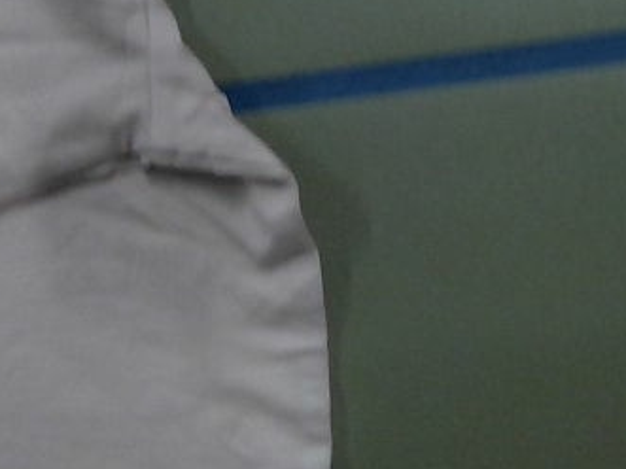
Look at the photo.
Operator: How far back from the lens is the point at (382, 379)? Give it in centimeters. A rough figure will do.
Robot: Approx. 25cm.
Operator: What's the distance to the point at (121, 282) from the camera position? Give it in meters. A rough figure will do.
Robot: Approx. 0.27m.
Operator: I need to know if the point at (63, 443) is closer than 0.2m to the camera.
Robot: No.
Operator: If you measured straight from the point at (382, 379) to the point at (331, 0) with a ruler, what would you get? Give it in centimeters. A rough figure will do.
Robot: Approx. 11cm.
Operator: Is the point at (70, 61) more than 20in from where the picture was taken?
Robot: No.
